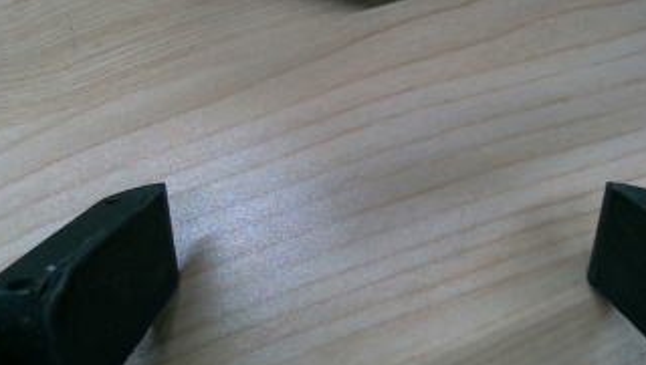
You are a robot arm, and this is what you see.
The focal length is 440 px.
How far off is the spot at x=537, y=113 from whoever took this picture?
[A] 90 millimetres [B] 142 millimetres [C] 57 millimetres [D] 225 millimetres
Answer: B
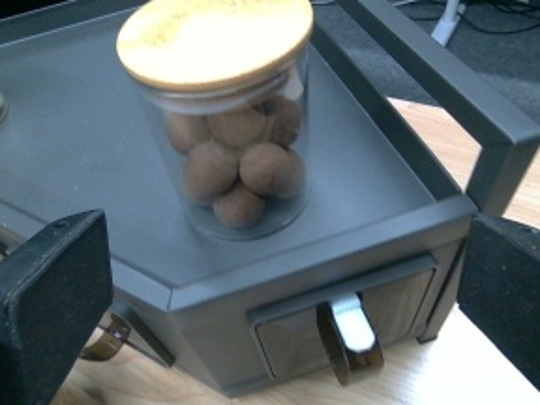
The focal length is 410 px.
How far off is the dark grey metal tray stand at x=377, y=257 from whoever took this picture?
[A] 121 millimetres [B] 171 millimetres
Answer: B
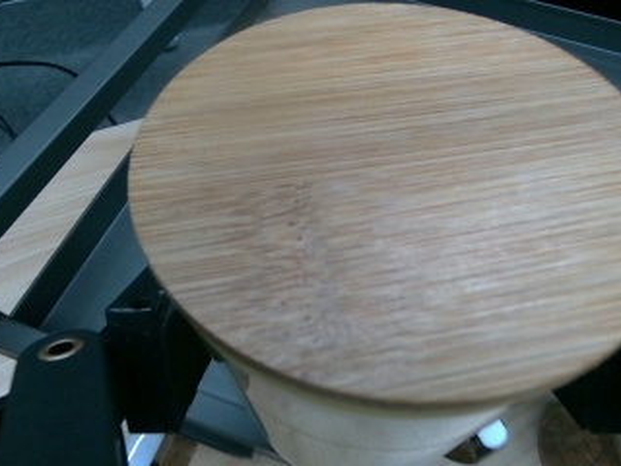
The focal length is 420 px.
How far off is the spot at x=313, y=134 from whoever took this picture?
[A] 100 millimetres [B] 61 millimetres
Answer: B
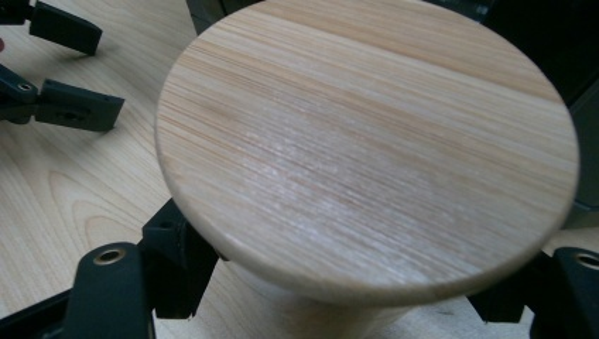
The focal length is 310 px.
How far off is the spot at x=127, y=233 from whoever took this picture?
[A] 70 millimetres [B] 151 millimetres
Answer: B
